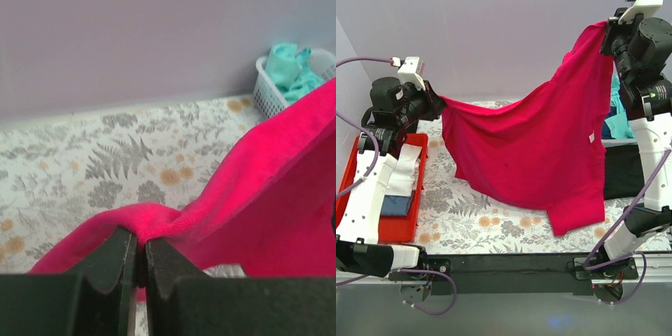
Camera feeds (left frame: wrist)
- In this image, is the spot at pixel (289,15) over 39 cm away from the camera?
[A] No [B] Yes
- B
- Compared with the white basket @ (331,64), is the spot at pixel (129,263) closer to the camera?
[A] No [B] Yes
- B
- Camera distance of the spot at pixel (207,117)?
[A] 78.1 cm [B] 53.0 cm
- A
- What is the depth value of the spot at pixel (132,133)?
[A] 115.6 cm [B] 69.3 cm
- B
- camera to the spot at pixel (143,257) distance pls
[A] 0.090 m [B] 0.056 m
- A
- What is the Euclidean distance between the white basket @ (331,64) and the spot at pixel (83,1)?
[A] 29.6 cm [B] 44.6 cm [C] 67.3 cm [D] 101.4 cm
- C
